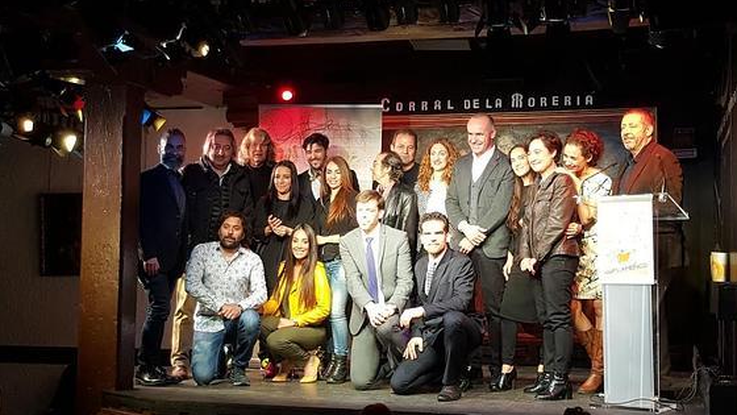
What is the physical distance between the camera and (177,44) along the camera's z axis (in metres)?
9.14

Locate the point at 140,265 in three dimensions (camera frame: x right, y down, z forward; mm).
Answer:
(-1933, 490, 9852)

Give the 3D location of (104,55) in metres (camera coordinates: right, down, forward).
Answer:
(-2.06, -1.18, 9.10)

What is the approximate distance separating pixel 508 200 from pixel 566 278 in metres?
1.10

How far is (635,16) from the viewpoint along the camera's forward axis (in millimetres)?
8545

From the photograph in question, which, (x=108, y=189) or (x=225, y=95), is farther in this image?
(x=225, y=95)

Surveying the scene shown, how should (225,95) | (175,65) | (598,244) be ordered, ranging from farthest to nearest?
(225,95), (175,65), (598,244)

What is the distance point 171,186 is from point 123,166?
1.81 ft

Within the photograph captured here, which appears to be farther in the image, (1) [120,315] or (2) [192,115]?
(2) [192,115]

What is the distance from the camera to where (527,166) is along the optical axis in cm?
973

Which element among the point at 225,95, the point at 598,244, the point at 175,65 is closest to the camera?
the point at 598,244

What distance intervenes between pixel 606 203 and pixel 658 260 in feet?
2.73

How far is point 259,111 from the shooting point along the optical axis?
11399 millimetres

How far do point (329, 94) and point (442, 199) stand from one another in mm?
2166

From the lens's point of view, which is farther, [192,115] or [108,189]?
[192,115]

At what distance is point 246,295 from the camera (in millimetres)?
9747

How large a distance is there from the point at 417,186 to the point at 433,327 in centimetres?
190

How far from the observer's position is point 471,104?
11354 mm

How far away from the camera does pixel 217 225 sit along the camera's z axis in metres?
10.2

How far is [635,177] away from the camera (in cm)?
939

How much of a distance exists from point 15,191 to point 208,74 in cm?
387

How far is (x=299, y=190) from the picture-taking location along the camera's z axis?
10.3m

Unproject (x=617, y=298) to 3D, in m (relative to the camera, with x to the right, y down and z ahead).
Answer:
(1.75, 0.64, 8.20)
